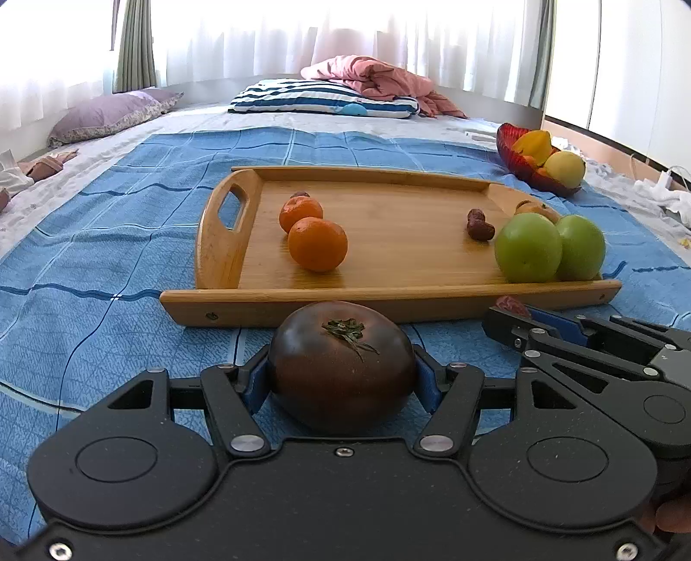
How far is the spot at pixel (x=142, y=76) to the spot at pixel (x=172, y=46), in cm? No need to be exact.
about 24 centimeters
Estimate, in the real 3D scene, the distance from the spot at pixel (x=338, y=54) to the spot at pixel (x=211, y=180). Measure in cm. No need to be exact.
about 144 centimeters
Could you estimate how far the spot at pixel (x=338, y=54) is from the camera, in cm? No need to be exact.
about 141 centimeters
